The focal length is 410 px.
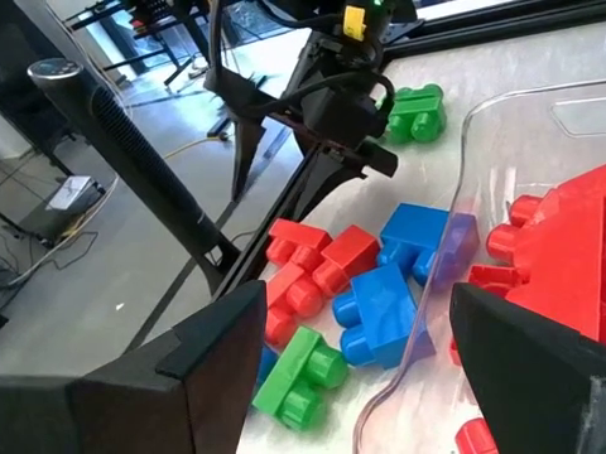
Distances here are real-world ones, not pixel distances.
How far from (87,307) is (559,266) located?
2.291m

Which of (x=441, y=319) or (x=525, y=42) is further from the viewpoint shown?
(x=525, y=42)

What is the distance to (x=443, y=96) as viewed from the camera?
0.478 meters

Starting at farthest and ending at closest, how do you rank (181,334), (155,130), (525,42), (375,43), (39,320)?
(155,130) > (39,320) > (525,42) > (375,43) > (181,334)

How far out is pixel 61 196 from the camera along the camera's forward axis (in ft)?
9.929

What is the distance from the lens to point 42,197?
320.4 cm

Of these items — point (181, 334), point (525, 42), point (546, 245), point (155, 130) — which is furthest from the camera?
point (155, 130)

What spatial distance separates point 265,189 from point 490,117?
1702 mm

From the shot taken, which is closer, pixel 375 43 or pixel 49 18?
pixel 375 43

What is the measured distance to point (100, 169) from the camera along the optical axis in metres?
3.387

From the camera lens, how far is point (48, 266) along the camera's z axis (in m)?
2.610

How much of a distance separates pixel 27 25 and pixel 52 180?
1.556m

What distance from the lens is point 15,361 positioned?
2.033 metres

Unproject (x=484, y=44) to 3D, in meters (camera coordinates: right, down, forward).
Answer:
(0.232, -0.234, 0.518)

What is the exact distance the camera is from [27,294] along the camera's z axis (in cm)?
247.9

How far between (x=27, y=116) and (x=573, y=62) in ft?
13.945

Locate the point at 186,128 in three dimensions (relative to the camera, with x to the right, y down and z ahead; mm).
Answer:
(-888, -754, 3129)

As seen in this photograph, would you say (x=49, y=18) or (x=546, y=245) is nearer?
(x=546, y=245)

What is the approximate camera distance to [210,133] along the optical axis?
2.803m

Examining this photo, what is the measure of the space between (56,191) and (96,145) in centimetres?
230.5

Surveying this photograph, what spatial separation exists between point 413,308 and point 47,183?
382.0 cm

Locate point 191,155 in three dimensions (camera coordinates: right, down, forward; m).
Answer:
(-0.749, -0.478, 2.758)

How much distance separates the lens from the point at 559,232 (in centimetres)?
20.1
